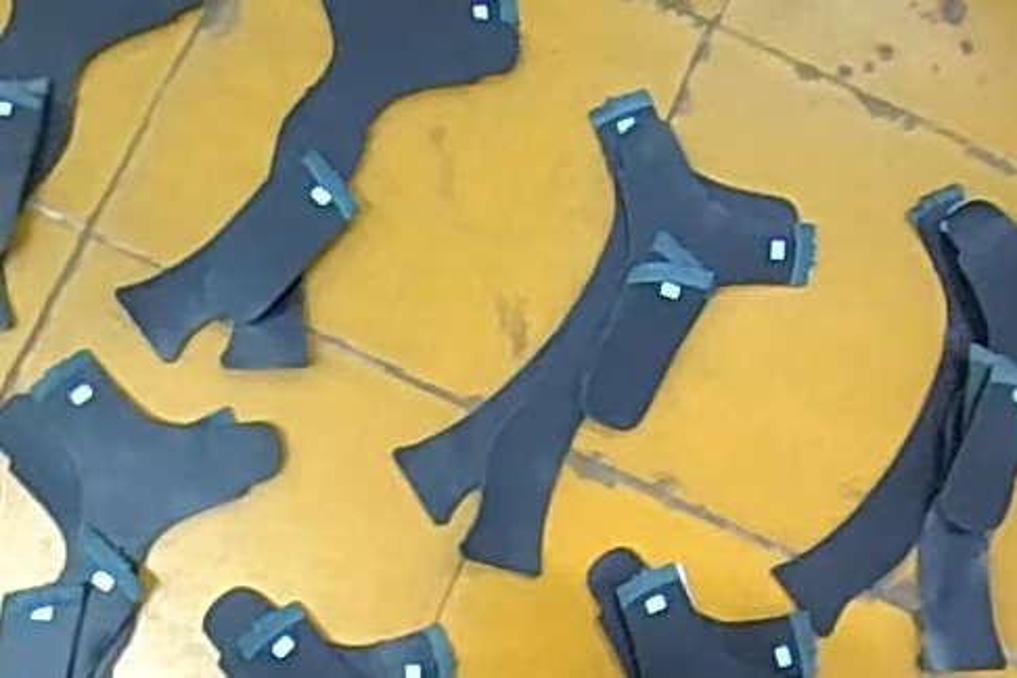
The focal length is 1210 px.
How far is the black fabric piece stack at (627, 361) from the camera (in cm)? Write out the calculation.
Opposite edges: (751, 191), (467, 558)
Real size ≈ 19.8 cm
Size in the image = √((751 − 467)² + (558 − 191)²) = 464 px
Depth = focal length × real size / size in the image = 1210 × 19.8 / 464 = 51.6 cm
